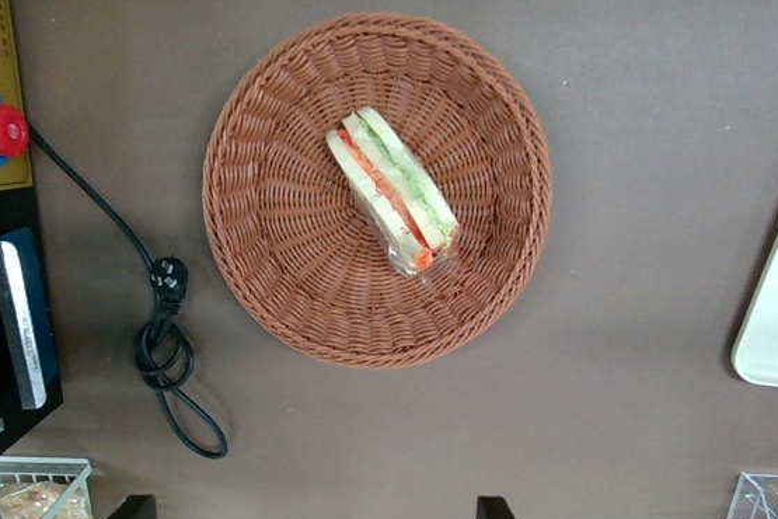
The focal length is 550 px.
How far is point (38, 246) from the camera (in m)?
0.52
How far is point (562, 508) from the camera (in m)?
0.62
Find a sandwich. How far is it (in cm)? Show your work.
Pixel: (403, 198)
Edges: (362, 205), (425, 171)
Size in pixels = √((425 − 362)² + (205 − 171)²) = 72 px
True size ≈ 5.5 cm
Distance = focal length × true size ÷ size in pixels = 550 × 5.5 ÷ 72 = 42.0 cm
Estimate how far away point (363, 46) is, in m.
0.43
